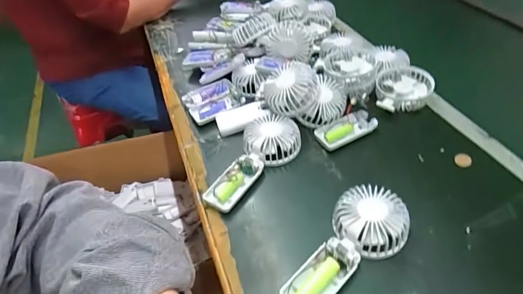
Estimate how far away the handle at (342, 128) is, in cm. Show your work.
Edges: (319, 143), (375, 117)
Actual size ~ 9.6 cm
Apparent size = sqrt((375 - 319)**2 + (143 - 117)**2) = 62 px
Focal length ~ 360 px
Depth = focal length * actual size / apparent size = 360 * 9.6 / 62 = 55.7 cm
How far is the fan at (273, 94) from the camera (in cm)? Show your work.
Edges: (221, 136), (310, 67)
Actual size ~ 18.3 cm
Apparent size = sqrt((310 - 221)**2 + (136 - 67)**2) = 113 px
Depth = focal length * actual size / apparent size = 360 * 18.3 / 113 = 58.3 cm
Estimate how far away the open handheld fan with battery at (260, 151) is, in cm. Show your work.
Edges: (202, 198), (295, 122)
Actual size ~ 17.4 cm
Apparent size = sqrt((295 - 202)**2 + (198 - 122)**2) = 120 px
Depth = focal length * actual size / apparent size = 360 * 17.4 / 120 = 52.2 cm
